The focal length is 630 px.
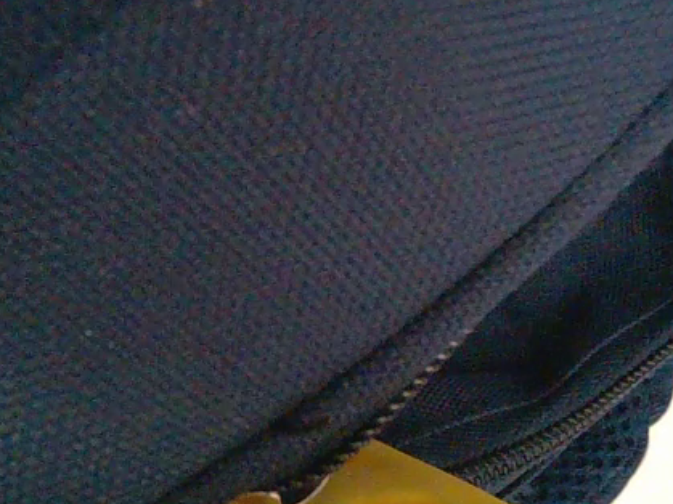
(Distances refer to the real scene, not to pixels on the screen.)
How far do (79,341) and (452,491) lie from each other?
46 millimetres

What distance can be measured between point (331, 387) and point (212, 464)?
0.043 feet

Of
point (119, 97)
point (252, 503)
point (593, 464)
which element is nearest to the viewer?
point (119, 97)

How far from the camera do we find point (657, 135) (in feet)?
0.207

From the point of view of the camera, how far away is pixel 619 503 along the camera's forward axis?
22.2cm

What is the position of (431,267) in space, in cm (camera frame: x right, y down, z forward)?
(0.9, 0.1, 5.9)

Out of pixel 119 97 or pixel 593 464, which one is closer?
pixel 119 97

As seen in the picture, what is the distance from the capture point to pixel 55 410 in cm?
4.8

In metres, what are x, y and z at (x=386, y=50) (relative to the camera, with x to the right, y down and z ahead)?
(0.004, -0.016, 0.050)

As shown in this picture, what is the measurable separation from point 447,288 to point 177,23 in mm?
34

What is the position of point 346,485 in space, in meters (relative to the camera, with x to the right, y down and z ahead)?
(0.001, 0.027, 0.073)

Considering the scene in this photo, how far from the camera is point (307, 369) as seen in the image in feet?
0.192

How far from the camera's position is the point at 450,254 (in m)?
0.060

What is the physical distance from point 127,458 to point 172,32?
0.114 ft

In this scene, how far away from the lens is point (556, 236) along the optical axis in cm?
6.3

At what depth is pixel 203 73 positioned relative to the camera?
0.149ft

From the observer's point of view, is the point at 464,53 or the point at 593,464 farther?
the point at 593,464

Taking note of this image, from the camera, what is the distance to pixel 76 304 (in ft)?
0.154

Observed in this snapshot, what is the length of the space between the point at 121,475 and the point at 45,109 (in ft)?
0.101

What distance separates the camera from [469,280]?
62 millimetres

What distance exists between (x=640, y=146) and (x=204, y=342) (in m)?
0.045

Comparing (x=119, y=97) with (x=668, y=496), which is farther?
(x=668, y=496)

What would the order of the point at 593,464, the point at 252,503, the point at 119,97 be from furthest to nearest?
the point at 593,464, the point at 252,503, the point at 119,97
